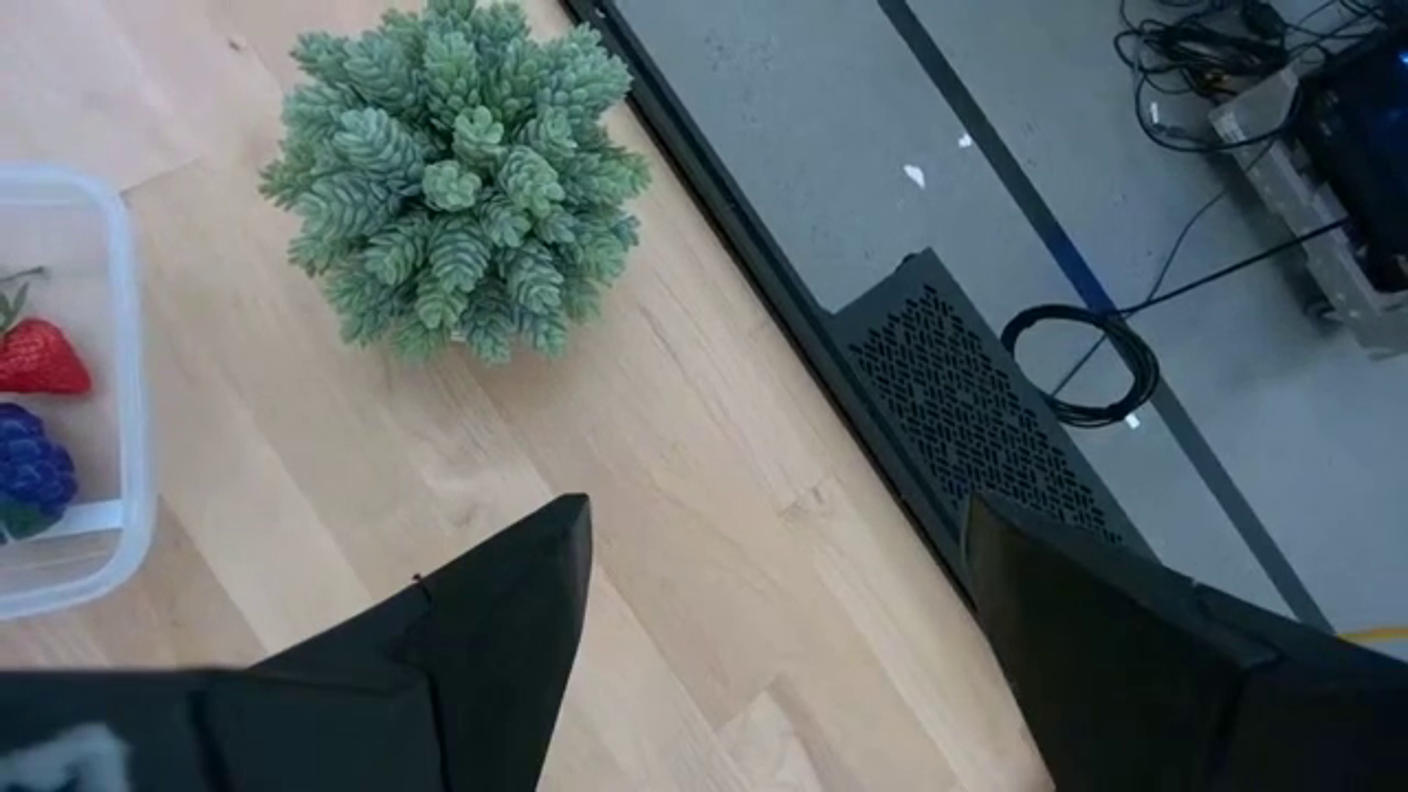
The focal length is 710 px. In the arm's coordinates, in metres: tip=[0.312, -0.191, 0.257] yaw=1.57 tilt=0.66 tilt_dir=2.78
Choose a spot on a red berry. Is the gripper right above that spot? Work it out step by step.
Red berry: pixel (40, 357)
Where the gripper would land: (590, 562)
Offset right in the image ≈ -0.232 m
Offset up in the image ≈ 0.079 m
Image right, in the arm's axes = (cos(yaw), sin(yaw)) = (cos(1.57), sin(1.57)) = (0.001, 1.000)
Image up, in the arm's axes = (-sin(yaw), cos(yaw)) = (-1.000, 0.001)
Move = offset right × image right + offset up × image up = -0.232 × (0.001, 1.000) + 0.079 × (-1.000, 0.001) = (-0.079, -0.232) m
Target = tip + move = (0.312, -0.191) + (-0.079, -0.232) = (0.233, -0.423) m
Distance to move = √((-0.079)² + (-0.232)²) = 0.245 m
Lined up (within 0.02 m)? 0.245 ≥ 0.02, so no
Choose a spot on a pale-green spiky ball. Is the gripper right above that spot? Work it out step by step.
Pale-green spiky ball: pixel (452, 177)
Where the gripper would land: (590, 562)
Offset right in the image ≈ -0.067 m
Offset up in the image ≈ 0.124 m
Image right, in the arm's axes = (cos(yaw), sin(yaw)) = (cos(1.57), sin(1.57)) = (0.001, 1.000)
Image up, in the arm's axes = (-sin(yaw), cos(yaw)) = (-1.000, 0.001)
Move = offset right × image right + offset up × image up = -0.067 × (0.001, 1.000) + 0.124 × (-1.000, 0.001) = (-0.124, -0.067) m
Target = tip + move = (0.312, -0.191) + (-0.124, -0.067) = (0.188, -0.258) m
Distance to move = √((-0.124)² + (-0.067)²) = 0.141 m
Lined up (within 0.02 m)? 0.141 ≥ 0.02, so no
